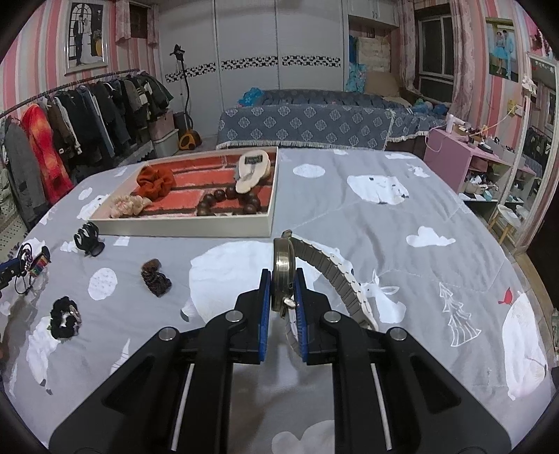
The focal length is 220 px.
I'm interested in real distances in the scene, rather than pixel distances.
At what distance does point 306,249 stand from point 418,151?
1.86 m

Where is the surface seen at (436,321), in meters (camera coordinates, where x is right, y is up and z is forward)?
(0.149, -0.095, 0.148)

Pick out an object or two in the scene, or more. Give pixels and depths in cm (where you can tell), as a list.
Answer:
- orange scrunchie [153,182]: 36.5 cm
- sofa [307,122]: 137.6 cm
- black scrunchie [64,316]
- brown clip [155,277]: 20.0 cm
- metal wristwatch [281,269]: 10.7 cm
- pink desk [471,163]

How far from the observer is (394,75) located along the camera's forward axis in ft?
8.32

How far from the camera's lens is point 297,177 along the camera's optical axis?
38.4 cm

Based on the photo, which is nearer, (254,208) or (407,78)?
(254,208)

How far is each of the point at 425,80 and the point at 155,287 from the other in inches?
146.63

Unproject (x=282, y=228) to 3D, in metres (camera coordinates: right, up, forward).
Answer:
(0.005, -0.008, 0.275)

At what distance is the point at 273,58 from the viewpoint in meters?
2.57

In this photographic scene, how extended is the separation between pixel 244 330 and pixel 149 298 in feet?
0.61

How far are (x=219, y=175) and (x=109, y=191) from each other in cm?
30.6

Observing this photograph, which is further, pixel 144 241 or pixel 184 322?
pixel 144 241

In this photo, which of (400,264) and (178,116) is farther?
(178,116)

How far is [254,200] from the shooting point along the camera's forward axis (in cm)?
30.2

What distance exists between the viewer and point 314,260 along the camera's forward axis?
142mm

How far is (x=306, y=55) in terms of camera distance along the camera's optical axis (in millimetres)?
2524

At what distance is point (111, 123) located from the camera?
51.08 inches

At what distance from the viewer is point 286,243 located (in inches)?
4.65
